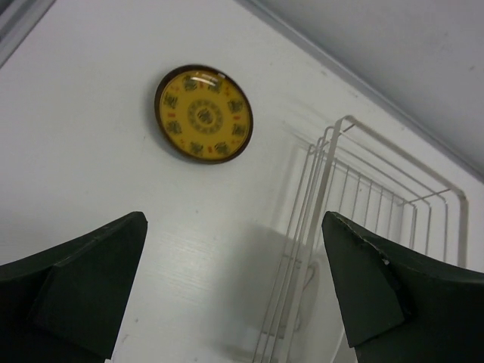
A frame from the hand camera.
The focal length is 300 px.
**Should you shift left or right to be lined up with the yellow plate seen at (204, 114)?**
left

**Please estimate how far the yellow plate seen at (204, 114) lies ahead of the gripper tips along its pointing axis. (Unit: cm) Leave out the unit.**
26.8

